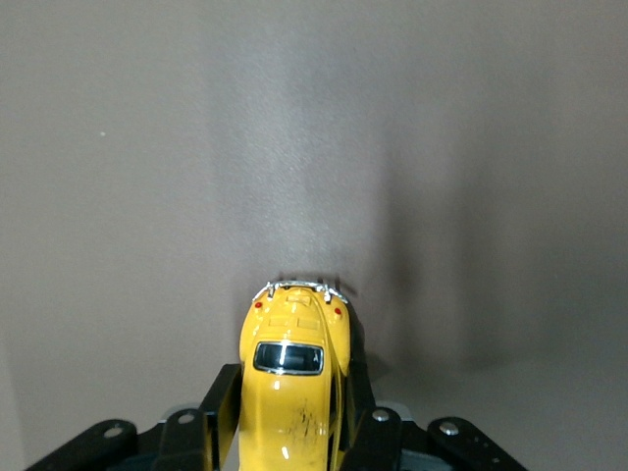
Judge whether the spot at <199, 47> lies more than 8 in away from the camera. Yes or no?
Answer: no
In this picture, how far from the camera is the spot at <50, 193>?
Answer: 17.7 cm
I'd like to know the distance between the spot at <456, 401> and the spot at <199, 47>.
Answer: 18.4 cm
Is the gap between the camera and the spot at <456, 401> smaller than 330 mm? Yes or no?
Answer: yes
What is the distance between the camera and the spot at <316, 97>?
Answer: 15.2 cm
